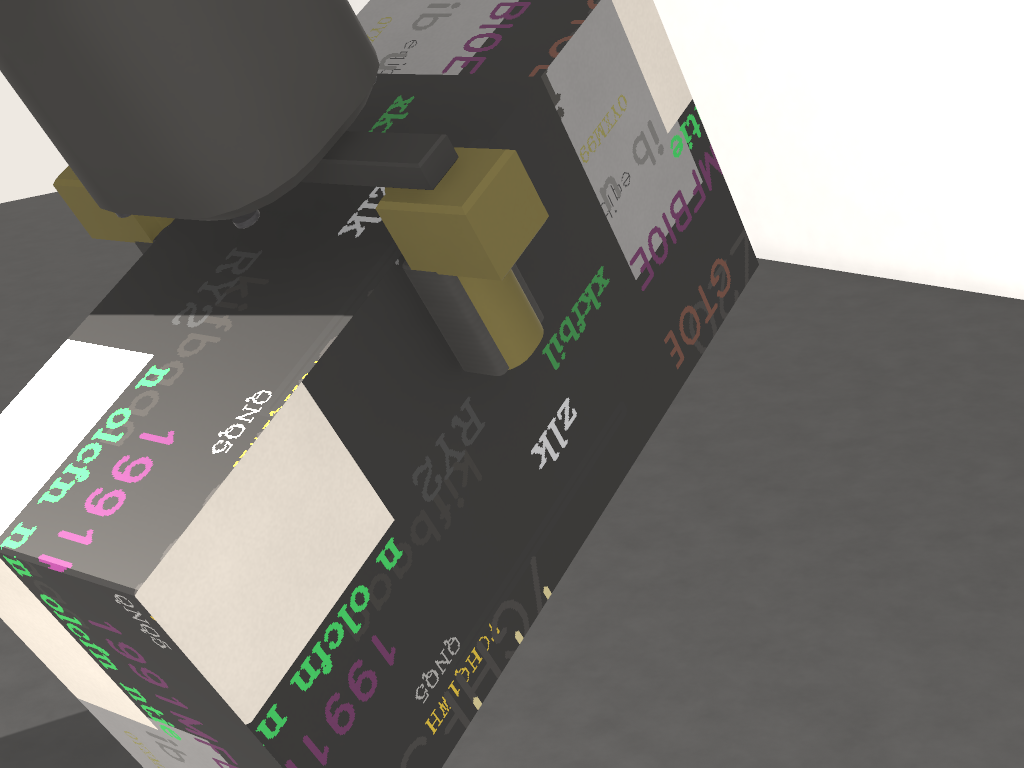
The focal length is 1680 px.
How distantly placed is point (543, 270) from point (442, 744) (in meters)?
0.10

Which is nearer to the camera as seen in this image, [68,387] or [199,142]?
[199,142]

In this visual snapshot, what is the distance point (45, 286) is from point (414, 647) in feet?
13.07

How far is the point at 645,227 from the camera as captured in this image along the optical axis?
0.37 meters

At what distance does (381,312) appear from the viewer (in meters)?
0.31

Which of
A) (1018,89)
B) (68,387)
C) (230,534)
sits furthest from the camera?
(1018,89)

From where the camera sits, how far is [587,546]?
2.36 meters

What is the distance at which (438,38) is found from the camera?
36.1 cm

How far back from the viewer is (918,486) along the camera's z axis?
2.41 m

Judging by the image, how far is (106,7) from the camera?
0.879ft

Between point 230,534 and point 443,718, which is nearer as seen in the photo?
point 230,534

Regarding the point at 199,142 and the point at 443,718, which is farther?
the point at 443,718

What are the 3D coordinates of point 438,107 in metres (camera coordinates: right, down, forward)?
(-0.015, -0.056, 0.340)

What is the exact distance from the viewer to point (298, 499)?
0.30m

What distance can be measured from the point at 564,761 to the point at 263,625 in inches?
63.06

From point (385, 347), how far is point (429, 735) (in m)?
0.08

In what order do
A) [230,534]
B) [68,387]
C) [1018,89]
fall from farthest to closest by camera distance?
1. [1018,89]
2. [68,387]
3. [230,534]

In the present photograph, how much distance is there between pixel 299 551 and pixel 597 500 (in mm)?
89

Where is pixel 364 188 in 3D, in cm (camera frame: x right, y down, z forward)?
(-2.9, -3.8, 33.0)

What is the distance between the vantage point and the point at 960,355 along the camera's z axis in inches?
113.76

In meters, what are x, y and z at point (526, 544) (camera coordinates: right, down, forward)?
(0.003, 0.033, 0.349)

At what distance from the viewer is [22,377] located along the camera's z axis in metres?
3.44

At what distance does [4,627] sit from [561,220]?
215.5 cm
